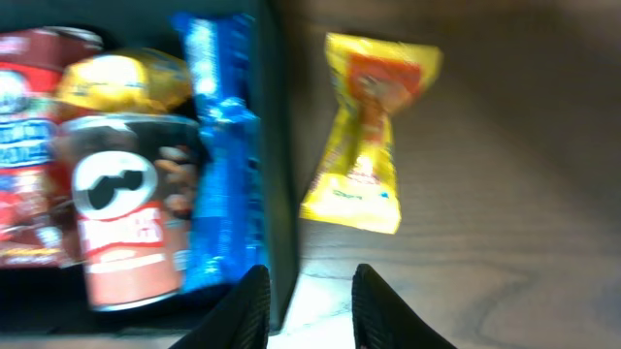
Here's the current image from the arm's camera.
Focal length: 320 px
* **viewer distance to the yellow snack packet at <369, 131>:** 7.5 inches.
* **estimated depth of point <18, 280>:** 7.8 inches.
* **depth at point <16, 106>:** 7.0 inches.
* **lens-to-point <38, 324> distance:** 6.5 inches.
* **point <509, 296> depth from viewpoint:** 8.4 inches.
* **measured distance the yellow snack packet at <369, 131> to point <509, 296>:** 5.9 inches.
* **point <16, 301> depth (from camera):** 7.5 inches.
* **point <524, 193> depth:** 8.3 inches.
